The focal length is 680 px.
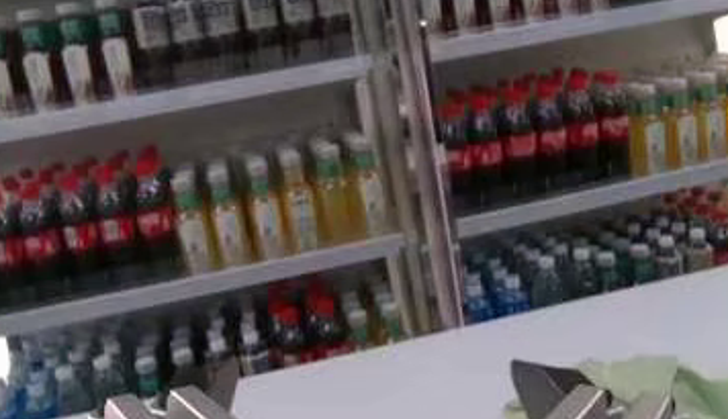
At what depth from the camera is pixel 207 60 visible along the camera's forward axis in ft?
4.26

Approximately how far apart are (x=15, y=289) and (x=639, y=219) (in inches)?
55.13

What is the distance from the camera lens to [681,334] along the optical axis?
0.56 meters

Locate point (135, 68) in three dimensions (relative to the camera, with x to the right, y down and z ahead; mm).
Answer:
(-439, -271, 1274)

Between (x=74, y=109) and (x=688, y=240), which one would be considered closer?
(x=74, y=109)

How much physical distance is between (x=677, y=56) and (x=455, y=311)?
1.01m

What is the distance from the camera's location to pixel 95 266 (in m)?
1.27

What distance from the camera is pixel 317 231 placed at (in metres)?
1.35

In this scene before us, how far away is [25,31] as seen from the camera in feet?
3.97

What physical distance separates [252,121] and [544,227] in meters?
0.75

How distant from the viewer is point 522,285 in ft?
4.86

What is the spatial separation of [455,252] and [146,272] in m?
0.60

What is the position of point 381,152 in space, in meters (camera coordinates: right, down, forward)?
(0.033, -0.114, 1.357)

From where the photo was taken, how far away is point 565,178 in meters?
1.44

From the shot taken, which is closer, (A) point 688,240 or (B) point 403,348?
(B) point 403,348

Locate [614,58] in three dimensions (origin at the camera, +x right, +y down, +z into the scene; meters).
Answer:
(0.646, -0.391, 1.771)

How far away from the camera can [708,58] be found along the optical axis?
5.428 ft

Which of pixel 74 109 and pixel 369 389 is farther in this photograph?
pixel 74 109

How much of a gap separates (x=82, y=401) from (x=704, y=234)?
1.34 metres

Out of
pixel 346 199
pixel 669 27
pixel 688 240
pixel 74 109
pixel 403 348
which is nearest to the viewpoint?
pixel 403 348

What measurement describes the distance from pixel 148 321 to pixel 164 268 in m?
0.27

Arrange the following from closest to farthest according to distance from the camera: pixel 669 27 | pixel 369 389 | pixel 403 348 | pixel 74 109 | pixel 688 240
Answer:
1. pixel 369 389
2. pixel 403 348
3. pixel 74 109
4. pixel 688 240
5. pixel 669 27

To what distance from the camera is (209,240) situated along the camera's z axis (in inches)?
51.20
